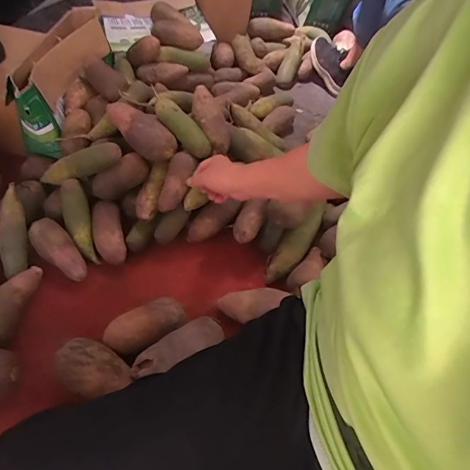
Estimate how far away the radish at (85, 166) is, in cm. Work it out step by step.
Edge pixels: (40, 179), (121, 149)
Physical span ≈ 18.8 cm
Span in the image = sqrt((121 - 40)^2 + (179 - 149)^2) = 86 px
Focal length ≈ 400 px
Distance from the camera = focal length * physical span / span in the image = 400 * 18.8 / 86 = 87.4 cm
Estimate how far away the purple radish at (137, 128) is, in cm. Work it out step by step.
Edge pixels: (114, 102), (168, 160)
Physical span ≈ 17.3 cm
Span in the image = sqrt((168 - 114)^2 + (160 - 102)^2) = 79 px
Distance from the camera = focal length * physical span / span in the image = 400 * 17.3 / 79 = 87.6 cm
